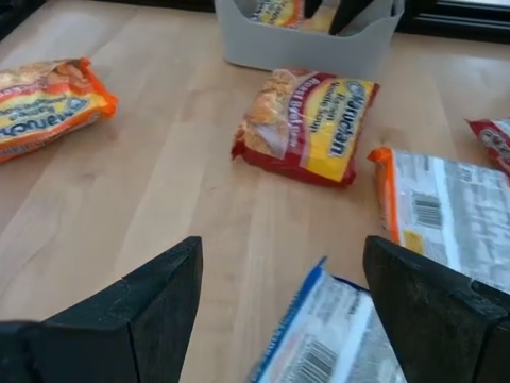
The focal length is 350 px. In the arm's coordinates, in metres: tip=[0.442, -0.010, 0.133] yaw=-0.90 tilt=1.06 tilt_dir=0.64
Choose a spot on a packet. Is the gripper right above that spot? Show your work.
Packet: at (11, 110)
Spot straight below the gripper: (263, 355)
Error right in the image ≈ -0.217 m
Error up in the image ≈ 0.193 m
Image right, in the arm's axes = (cos(yaw), sin(yaw)) = (cos(-0.90), sin(-0.90)) = (0.622, -0.783)
Image up, in the arm's axes = (-sin(yaw), cos(yaw)) = (0.783, 0.622)
Move = error right × image right + error up × image up = -0.217 × (0.622, -0.783) + 0.193 × (0.783, 0.622) = (0.016, 0.290) m
New position = tip + move = (0.442, -0.010) + (0.016, 0.290) = (0.458, 0.280) m
Distance to move = √(0.016² + 0.290²) = 0.290 m
Lined up (within 0.02 m)? 0.290 ≥ 0.02, so no
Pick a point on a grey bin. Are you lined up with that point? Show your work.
Grey bin: at (266, 47)
Spot straight below the gripper: (263, 355)
Error right in the image ≈ 0.007 m
Error up in the image ≈ 0.297 m
Image right, in the arm's axes = (cos(yaw), sin(yaw)) = (cos(-0.90), sin(-0.90)) = (0.622, -0.783)
Image up, in the arm's axes = (-sin(yaw), cos(yaw)) = (0.783, 0.622)
Move = error right × image right + error up × image up = 0.007 × (0.622, -0.783) + 0.297 × (0.783, 0.622) = (0.237, 0.179) m
New position = tip + move = (0.442, -0.010) + (0.237, 0.179) = (0.679, 0.169) m
Distance to move = √(0.237² + 0.179²) = 0.297 m
Lined up (within 0.02 m)? 0.297 ≥ 0.02, so no
